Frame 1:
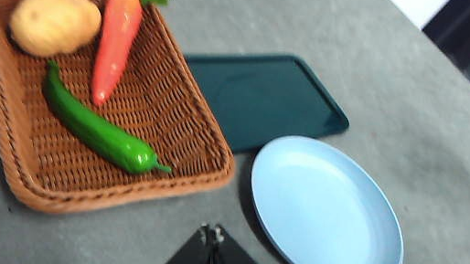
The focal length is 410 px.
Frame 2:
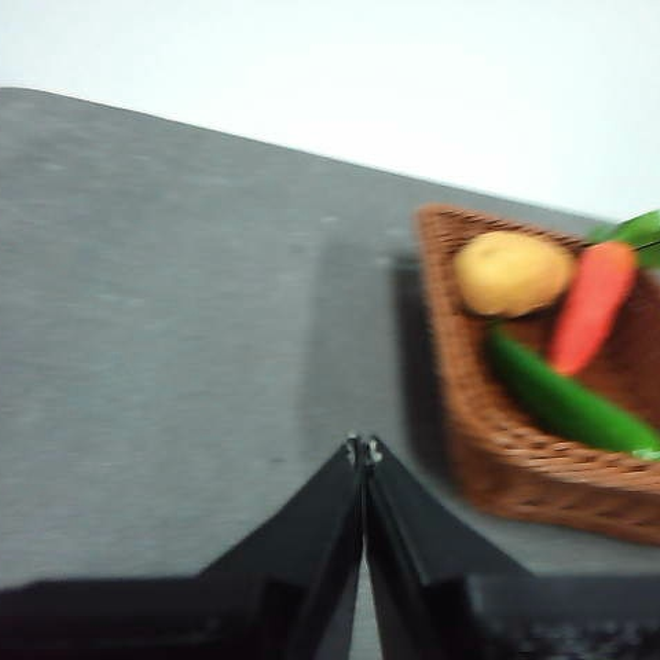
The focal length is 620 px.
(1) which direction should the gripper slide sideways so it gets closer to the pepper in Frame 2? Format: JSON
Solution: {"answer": "right"}
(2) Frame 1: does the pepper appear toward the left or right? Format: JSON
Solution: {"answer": "left"}
